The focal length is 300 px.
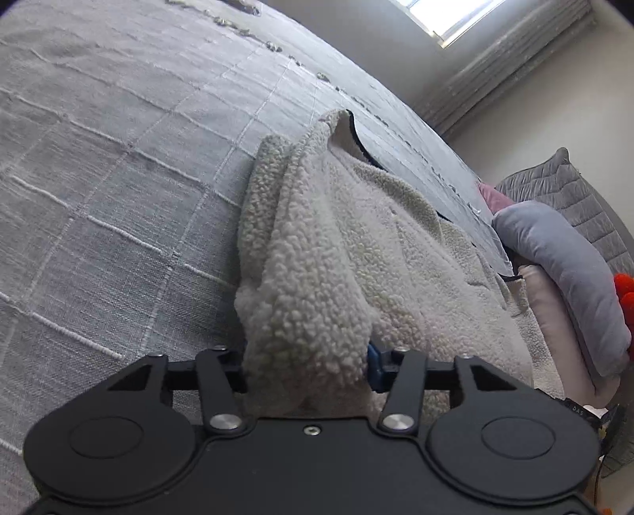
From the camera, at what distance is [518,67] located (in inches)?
57.01

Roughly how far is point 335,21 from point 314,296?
2.29m

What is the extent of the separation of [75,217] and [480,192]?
1.52 meters

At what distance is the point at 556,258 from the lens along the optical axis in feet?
2.25

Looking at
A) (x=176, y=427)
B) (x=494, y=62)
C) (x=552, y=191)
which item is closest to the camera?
(x=176, y=427)

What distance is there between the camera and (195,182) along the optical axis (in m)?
0.20

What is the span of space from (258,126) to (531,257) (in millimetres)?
978

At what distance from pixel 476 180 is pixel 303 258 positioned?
1567mm

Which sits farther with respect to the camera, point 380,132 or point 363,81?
point 363,81

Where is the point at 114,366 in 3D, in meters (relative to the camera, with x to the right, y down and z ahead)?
(-0.096, 0.049, 0.114)

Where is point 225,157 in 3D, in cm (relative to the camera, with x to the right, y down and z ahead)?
(-7.4, -9.6, 23.6)

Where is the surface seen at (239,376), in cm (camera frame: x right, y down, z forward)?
(-2.5, 3.9, 9.7)

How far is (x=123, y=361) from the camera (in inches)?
4.69

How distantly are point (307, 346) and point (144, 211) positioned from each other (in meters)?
0.14

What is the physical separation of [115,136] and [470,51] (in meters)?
2.54

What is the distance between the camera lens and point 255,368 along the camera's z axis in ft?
0.32

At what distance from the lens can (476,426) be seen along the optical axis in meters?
0.05

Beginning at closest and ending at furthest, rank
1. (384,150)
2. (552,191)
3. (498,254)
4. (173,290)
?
(173,290) < (384,150) < (498,254) < (552,191)

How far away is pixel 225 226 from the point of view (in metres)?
0.20

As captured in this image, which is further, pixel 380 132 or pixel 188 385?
pixel 380 132

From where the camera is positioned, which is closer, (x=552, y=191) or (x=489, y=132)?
(x=552, y=191)

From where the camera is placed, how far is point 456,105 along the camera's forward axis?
6.091 ft

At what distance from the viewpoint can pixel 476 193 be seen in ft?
3.60
